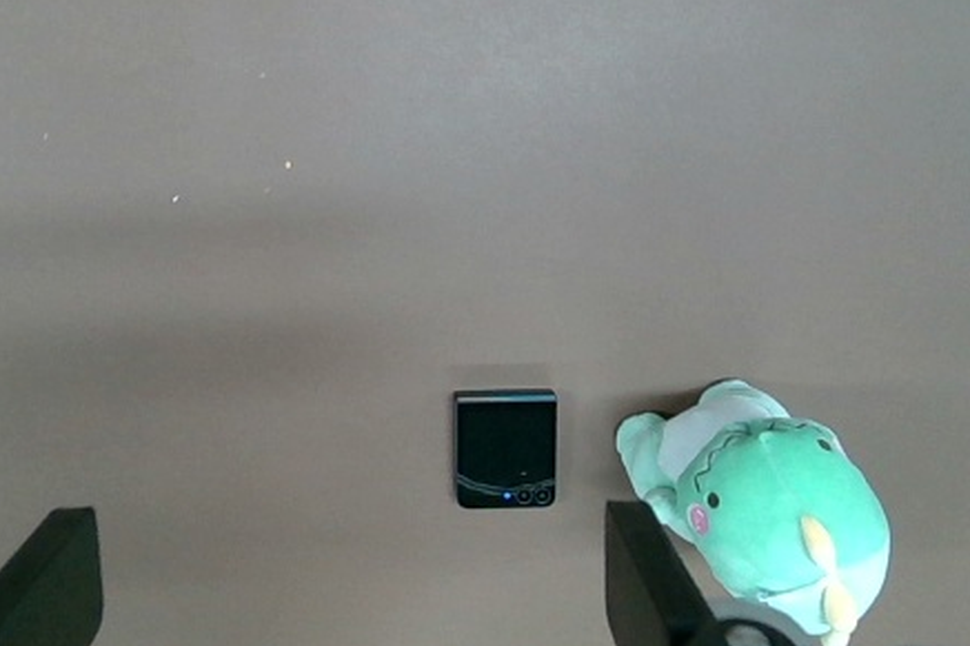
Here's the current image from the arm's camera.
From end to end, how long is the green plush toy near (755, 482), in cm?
Estimated 15.6 cm.
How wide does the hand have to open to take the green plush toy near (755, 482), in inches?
Just about 3.8 in.
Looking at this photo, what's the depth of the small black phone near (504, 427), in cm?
The small black phone near (504, 427) sits about 60.3 cm away.
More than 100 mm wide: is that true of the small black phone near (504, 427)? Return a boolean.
false
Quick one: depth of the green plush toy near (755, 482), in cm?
44.9 cm or so.
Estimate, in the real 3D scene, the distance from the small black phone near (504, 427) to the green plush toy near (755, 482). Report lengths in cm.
Around 19.2 cm.
